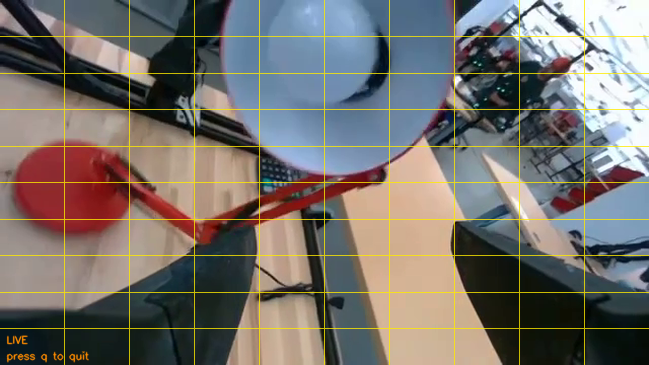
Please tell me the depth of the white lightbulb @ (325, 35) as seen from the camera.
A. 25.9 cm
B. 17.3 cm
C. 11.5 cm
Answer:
B
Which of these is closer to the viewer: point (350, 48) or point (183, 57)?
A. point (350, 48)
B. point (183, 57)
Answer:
A
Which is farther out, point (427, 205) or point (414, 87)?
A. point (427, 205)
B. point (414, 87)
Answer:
A
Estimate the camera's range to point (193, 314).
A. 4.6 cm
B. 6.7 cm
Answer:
B
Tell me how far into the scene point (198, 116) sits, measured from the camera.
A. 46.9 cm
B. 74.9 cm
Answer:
B
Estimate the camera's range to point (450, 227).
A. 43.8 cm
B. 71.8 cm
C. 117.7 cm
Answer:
C
